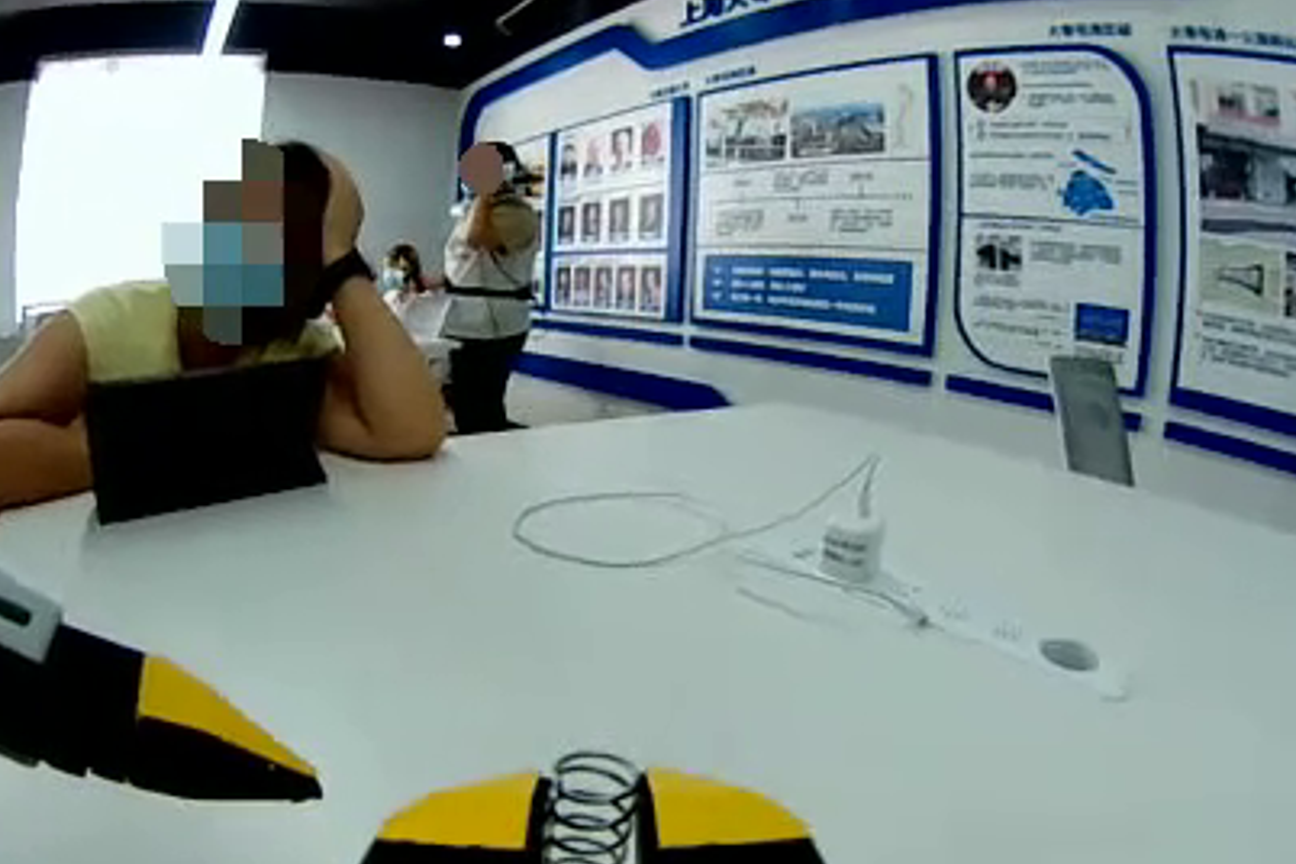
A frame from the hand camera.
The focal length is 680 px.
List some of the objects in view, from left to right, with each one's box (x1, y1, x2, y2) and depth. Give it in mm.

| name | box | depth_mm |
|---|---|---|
| black tablet | [87, 358, 329, 522] | 490 |
| white power strip | [738, 542, 1128, 700] | 316 |
| white charger | [819, 467, 887, 584] | 428 |

